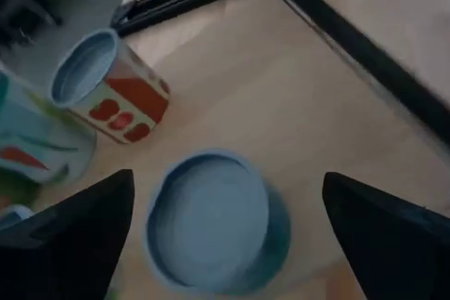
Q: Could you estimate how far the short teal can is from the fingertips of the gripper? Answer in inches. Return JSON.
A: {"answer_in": 1.3}
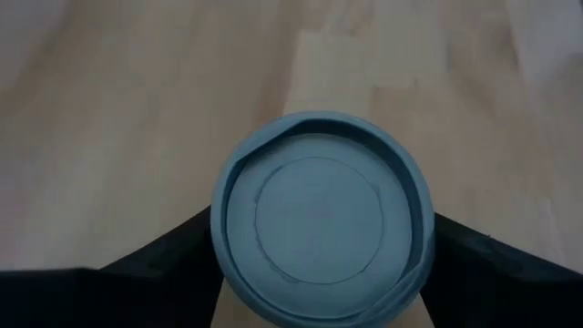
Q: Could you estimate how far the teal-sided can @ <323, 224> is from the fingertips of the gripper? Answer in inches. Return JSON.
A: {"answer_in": 0.8}
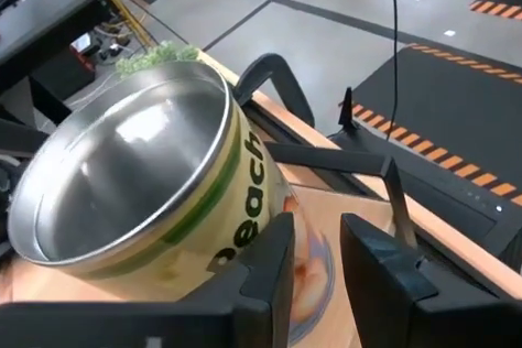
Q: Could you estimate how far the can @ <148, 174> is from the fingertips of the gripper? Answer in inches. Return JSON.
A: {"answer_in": 2.1}
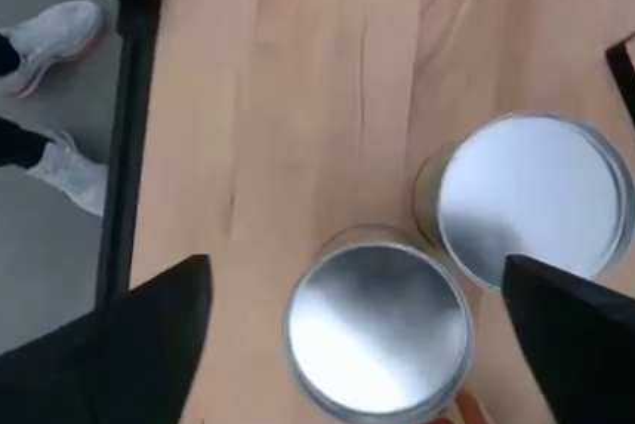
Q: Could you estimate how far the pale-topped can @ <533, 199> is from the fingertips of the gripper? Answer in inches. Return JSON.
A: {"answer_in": 3.3}
